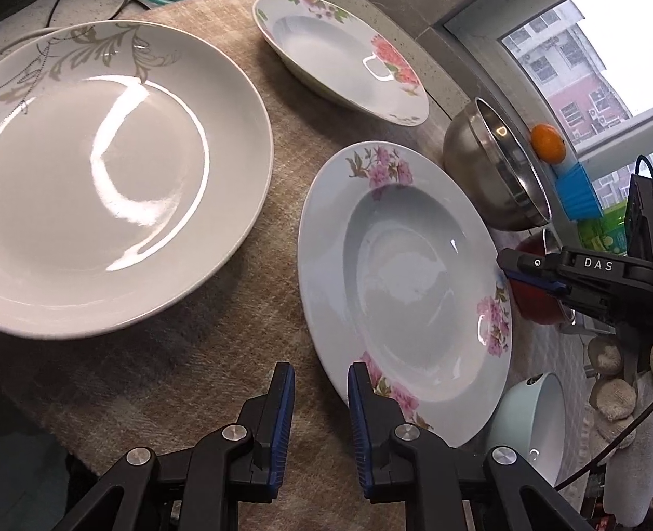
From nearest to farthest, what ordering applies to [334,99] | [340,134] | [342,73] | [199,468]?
[199,468] < [334,99] < [340,134] < [342,73]

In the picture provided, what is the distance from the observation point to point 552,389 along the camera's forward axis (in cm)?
21.0

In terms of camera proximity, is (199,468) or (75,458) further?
(75,458)

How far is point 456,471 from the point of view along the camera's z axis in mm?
57

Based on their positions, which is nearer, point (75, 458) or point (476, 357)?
point (75, 458)

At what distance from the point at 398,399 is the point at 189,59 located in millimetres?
224

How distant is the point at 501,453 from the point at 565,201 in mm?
579

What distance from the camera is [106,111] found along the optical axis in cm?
12.9

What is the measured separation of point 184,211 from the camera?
13.8 centimetres

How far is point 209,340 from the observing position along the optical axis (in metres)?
0.13

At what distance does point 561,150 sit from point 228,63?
52.9 centimetres

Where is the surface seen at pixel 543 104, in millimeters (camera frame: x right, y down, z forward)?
(418, -320, 456)

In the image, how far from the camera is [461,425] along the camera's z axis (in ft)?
0.56

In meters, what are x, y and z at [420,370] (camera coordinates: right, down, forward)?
(0.059, 0.064, 0.185)

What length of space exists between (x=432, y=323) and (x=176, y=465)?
179mm

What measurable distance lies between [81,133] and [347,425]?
21.1 cm

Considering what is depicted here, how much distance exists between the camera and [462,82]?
419mm

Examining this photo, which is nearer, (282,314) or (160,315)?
(160,315)

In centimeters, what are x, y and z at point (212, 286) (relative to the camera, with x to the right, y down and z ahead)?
(-5.3, 0.9, 14.2)

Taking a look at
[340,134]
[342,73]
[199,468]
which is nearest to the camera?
[199,468]

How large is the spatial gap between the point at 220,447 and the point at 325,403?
94 mm

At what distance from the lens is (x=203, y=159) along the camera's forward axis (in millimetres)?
150

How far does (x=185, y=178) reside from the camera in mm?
144
